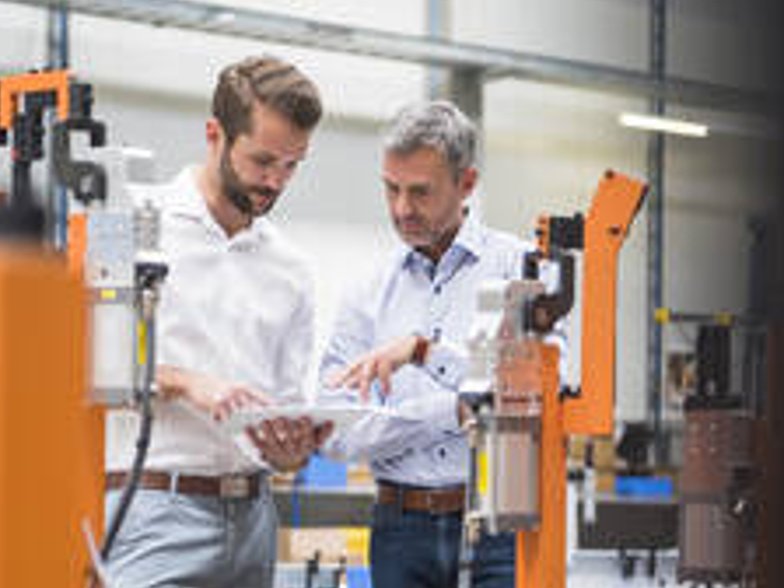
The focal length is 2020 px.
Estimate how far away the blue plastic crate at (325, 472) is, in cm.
970.3
